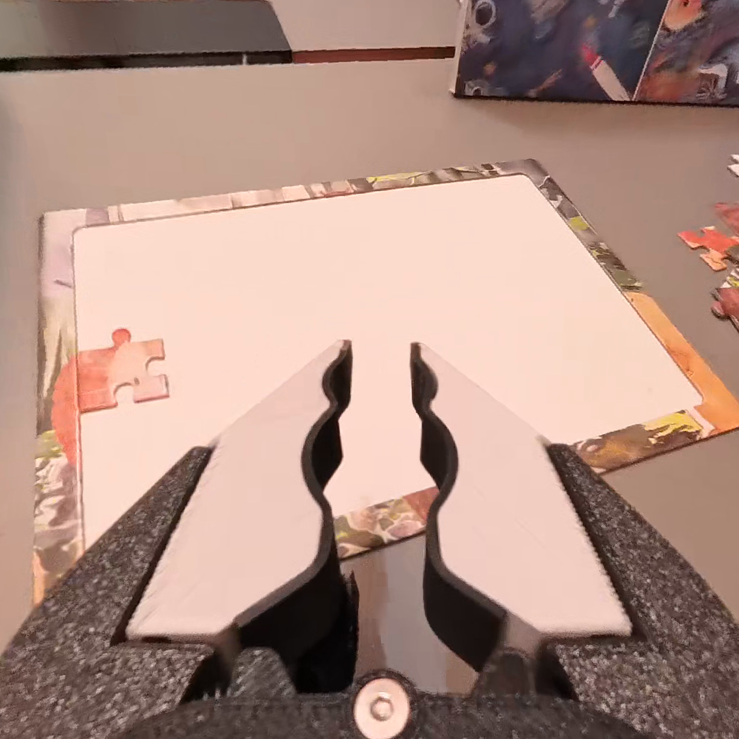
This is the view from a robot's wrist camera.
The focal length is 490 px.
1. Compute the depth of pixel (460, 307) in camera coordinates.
252 mm
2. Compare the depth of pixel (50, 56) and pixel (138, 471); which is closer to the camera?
pixel (138, 471)
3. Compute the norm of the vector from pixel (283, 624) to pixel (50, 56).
438 mm
